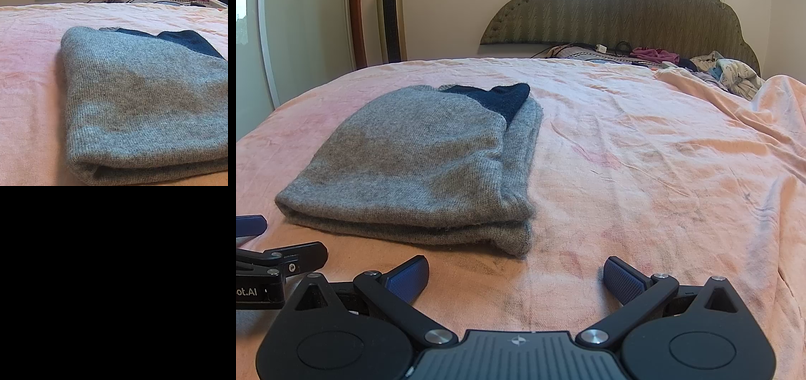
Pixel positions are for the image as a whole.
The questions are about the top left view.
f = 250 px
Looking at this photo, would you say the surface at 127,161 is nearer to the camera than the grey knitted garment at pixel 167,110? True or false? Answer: True.
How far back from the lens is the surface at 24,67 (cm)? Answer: About 29.5 centimetres.
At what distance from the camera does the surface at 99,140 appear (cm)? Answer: About 14.6 centimetres.
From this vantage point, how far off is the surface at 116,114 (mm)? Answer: About 177 millimetres.
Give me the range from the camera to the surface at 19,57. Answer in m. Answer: About 0.325 metres.
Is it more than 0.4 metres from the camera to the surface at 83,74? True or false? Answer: False.
